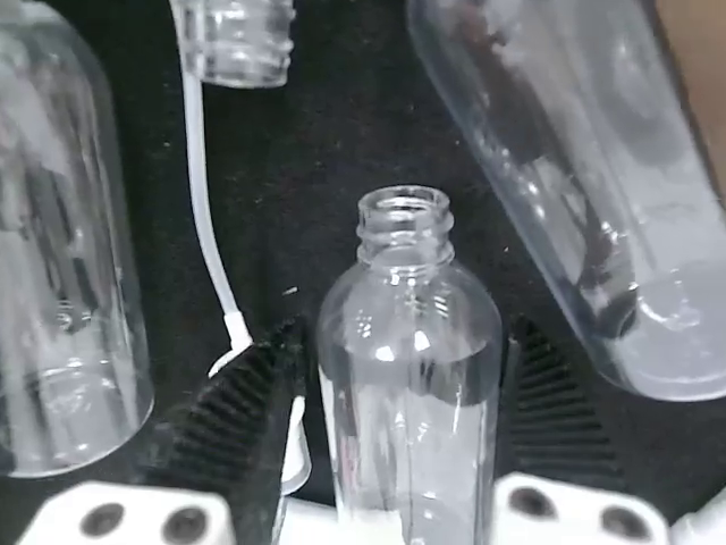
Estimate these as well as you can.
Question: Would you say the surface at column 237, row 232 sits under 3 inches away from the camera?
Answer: nope

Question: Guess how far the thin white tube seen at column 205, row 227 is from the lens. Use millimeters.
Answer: 128 millimeters

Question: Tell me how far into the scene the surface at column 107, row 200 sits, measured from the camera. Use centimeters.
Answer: 11.6 centimeters

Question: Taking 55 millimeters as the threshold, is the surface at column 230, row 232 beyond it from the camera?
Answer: yep

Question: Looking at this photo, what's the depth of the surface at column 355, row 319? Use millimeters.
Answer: 112 millimeters

